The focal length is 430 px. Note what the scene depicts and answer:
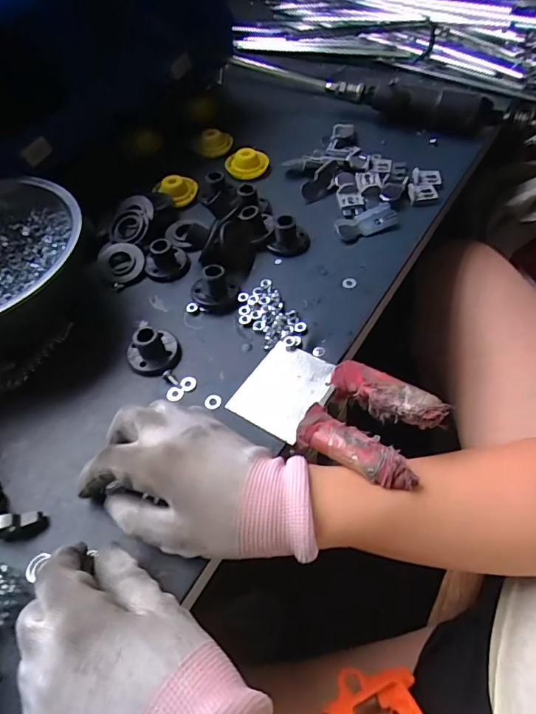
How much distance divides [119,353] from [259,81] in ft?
1.578

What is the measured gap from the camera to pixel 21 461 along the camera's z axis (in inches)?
12.38

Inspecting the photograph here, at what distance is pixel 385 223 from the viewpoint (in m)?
0.440

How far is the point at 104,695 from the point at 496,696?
265mm

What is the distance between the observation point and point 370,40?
2.077ft

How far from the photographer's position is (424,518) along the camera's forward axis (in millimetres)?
262

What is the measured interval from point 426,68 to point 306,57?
0.594ft

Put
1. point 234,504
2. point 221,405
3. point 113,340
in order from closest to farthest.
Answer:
point 234,504, point 221,405, point 113,340

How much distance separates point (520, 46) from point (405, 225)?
33.5 cm

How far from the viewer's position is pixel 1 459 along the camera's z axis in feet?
1.031

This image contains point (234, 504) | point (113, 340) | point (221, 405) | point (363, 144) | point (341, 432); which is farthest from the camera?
point (363, 144)

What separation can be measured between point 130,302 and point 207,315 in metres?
0.078

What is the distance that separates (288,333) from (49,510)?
21.7 centimetres

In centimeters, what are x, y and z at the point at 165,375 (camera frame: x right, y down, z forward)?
(-8.1, 1.5, 34.5)

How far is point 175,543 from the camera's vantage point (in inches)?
9.71

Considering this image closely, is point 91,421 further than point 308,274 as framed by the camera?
No

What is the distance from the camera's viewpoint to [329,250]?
42.3cm

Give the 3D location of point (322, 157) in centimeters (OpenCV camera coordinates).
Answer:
(6.3, -23.0, 50.0)

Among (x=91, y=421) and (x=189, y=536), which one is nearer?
(x=189, y=536)

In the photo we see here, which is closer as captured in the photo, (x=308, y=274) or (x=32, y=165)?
(x=308, y=274)

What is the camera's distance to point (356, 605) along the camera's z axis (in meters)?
0.384

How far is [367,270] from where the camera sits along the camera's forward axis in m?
0.403

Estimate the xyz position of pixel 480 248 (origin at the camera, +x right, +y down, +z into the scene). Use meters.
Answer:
(0.258, -0.131, 0.524)
